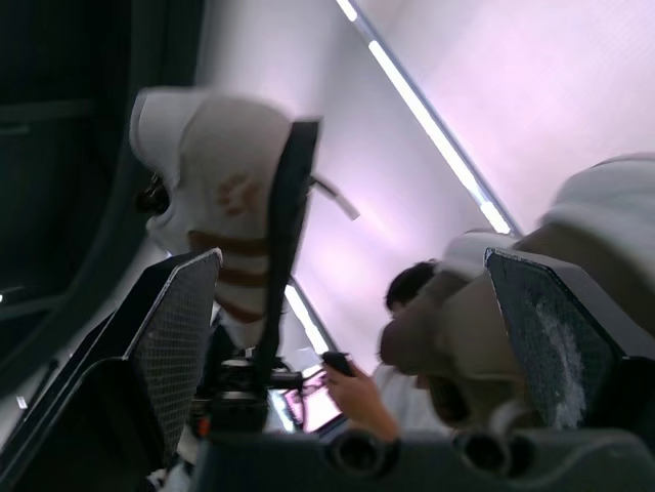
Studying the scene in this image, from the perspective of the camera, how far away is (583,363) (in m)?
0.067

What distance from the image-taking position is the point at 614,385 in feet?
0.203

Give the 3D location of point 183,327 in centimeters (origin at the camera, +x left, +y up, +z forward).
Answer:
(2.9, -1.7, 8.2)

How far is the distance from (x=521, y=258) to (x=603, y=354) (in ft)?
0.102

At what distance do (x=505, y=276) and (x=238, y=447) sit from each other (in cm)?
7.7

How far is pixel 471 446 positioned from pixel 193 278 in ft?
0.210

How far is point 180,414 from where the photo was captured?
7.9 centimetres

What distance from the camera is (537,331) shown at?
3.28 inches

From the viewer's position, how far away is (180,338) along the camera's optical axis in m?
0.080

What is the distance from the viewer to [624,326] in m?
0.063

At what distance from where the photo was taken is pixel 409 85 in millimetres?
1203

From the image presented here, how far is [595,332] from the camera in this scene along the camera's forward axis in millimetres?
64

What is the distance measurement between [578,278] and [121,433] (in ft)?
0.284

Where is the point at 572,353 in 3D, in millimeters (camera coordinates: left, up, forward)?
(-45, -20, 71)

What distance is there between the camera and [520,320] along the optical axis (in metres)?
0.093

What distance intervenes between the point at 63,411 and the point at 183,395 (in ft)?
0.095

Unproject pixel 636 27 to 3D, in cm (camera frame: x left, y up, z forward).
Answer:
(-65.9, 45.8, 82.1)
